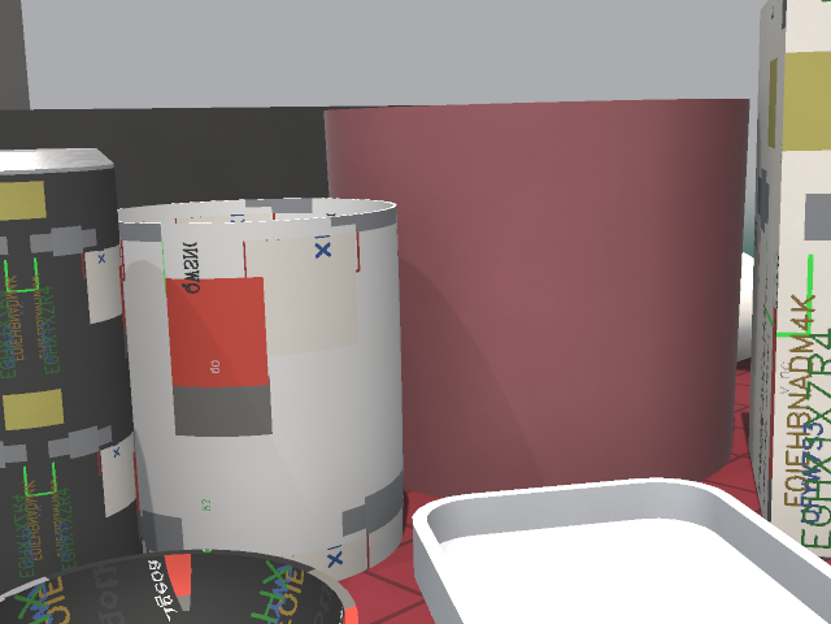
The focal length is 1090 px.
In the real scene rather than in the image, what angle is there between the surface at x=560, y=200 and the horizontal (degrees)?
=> 89°
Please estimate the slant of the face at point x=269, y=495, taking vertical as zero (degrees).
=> 1°
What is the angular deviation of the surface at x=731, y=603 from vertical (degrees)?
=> 90°
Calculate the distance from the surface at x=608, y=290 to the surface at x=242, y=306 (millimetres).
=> 137 millimetres
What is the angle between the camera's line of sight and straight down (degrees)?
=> 80°
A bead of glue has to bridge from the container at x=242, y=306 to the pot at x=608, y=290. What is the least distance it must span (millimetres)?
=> 14 millimetres
